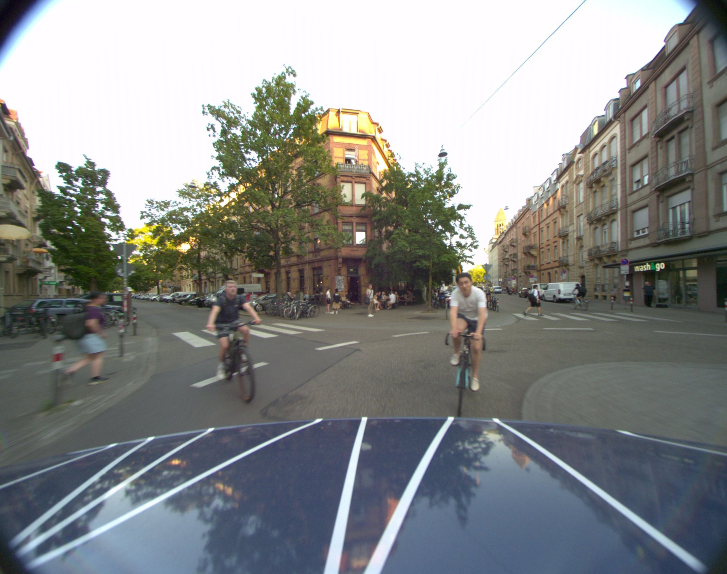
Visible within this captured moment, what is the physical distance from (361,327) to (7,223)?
30.1 metres

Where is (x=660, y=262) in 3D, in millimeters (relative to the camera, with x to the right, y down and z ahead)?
(18650, -1716, 16087)

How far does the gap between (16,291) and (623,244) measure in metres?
51.6

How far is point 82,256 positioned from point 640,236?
140 feet

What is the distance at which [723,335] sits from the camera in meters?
8.26

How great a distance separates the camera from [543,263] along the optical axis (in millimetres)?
40547

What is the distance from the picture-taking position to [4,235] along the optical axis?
1728cm

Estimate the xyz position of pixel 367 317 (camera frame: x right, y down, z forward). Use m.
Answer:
(0.14, 1.56, 14.21)

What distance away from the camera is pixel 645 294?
16951 millimetres

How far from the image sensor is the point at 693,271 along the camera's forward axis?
14.5 meters

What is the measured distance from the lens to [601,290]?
78.9 feet

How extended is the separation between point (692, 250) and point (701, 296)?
8.81ft

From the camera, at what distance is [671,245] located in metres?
16.0

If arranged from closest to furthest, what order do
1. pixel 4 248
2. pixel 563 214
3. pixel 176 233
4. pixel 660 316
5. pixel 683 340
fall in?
pixel 683 340 < pixel 660 316 < pixel 4 248 < pixel 563 214 < pixel 176 233

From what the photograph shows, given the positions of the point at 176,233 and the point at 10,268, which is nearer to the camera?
the point at 10,268

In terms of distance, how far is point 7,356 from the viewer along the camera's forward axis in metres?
6.91

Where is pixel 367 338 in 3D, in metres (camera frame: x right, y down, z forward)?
(0.08, 1.69, 8.75)

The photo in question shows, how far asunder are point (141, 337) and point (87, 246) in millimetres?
16081

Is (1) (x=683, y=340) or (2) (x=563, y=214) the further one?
(2) (x=563, y=214)

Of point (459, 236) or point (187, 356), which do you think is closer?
point (187, 356)

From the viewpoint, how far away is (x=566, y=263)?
101 ft

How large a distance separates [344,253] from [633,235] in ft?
74.2

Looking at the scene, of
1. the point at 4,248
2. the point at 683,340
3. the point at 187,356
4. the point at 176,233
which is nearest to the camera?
the point at 187,356
